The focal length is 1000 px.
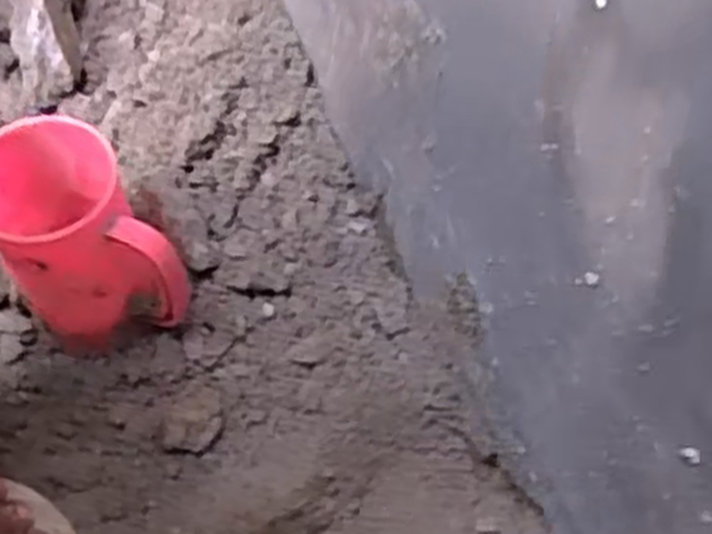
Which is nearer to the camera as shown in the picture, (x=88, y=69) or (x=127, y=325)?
(x=127, y=325)

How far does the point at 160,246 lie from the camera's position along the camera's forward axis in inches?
21.18

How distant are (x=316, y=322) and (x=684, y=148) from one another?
35.2 centimetres

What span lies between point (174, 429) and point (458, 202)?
8.85 inches

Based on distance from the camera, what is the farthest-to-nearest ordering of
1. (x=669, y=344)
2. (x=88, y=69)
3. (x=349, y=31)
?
(x=88, y=69), (x=349, y=31), (x=669, y=344)

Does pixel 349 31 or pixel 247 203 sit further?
pixel 247 203

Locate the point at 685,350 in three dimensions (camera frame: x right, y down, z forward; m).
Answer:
(0.117, 0.030, 0.359)

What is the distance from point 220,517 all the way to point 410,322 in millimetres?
164

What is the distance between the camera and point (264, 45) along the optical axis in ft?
2.03

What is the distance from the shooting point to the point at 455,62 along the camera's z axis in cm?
44.1

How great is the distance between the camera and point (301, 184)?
643 millimetres

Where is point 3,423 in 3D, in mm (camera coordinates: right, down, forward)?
(-215, 96, 601)

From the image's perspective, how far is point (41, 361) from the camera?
62.7cm

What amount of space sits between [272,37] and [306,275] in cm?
15.0

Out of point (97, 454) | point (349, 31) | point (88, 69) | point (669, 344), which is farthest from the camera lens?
point (88, 69)

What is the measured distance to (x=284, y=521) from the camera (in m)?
0.60

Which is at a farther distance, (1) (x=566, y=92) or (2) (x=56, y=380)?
(2) (x=56, y=380)

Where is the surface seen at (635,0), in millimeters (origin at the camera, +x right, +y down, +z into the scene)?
(85, -81, 306)

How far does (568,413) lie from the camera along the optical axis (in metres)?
0.48

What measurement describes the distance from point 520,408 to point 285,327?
167mm

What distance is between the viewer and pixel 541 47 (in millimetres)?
372

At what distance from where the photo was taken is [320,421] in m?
0.61

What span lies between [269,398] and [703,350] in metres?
0.32
